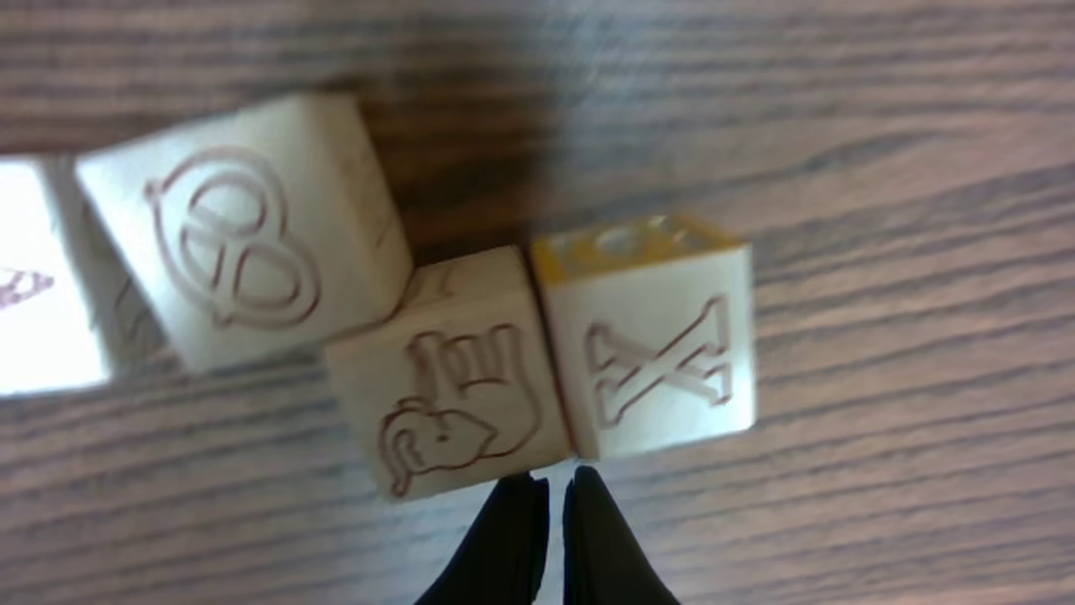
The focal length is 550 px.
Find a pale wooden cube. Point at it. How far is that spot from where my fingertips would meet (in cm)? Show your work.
Where the fingertips would meet: pixel (534, 496), depth: about 9.5 cm
Pale wooden cube: pixel (241, 199), depth: about 6.9 cm
Forward = object depth - fingertip depth = 6.9 - 9.5 = -2.6 cm
Right of the fingertips: about -3.7 cm
Down from the fingertips: about -4.7 cm
Distance = sqrt(forward^2 + right^2 + down^2) = sqrt((-2.6)^2 + (-3.7)^2 + (-4.7)^2) = 6.5 cm
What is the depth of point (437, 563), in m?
0.128
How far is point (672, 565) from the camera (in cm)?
13.5
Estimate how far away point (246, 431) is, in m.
0.113
